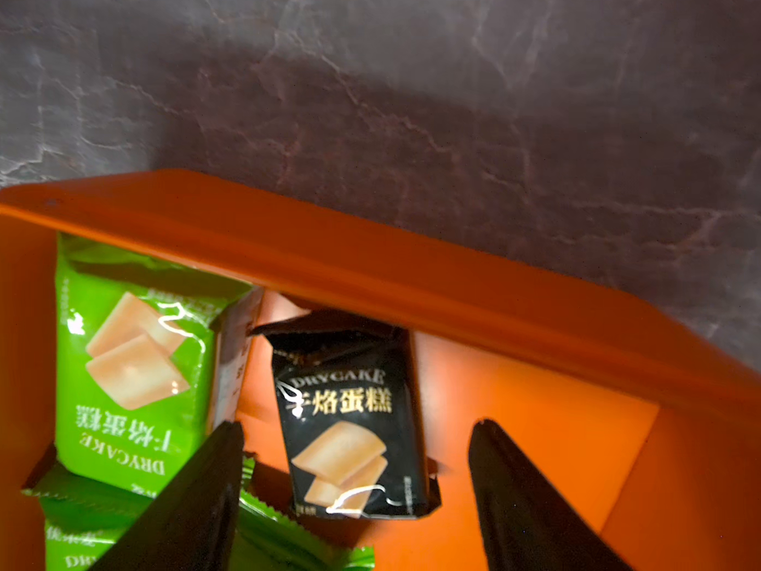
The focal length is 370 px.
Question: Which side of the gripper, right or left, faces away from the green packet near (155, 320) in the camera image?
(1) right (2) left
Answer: (1)

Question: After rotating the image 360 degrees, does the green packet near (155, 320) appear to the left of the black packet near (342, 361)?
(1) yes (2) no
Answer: (1)

